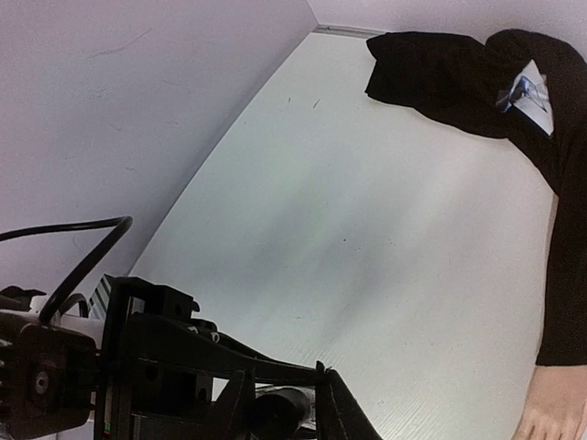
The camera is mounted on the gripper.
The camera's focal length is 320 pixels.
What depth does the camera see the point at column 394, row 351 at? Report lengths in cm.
32.7 cm

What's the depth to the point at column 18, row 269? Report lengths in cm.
42.4 cm

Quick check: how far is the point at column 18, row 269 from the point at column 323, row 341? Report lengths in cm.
53.5 cm

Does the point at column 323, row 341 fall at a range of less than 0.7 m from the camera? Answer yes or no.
yes

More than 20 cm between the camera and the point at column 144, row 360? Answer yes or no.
no

